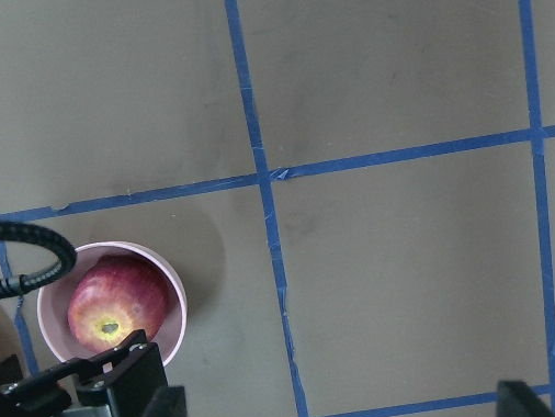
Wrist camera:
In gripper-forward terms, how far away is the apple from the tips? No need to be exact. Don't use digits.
Two hundred twenty-six millimetres
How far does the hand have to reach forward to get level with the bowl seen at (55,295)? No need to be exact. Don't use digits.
Two hundred fifty-eight millimetres
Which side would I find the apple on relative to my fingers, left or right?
Left
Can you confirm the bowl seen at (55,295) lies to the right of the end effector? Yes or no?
No
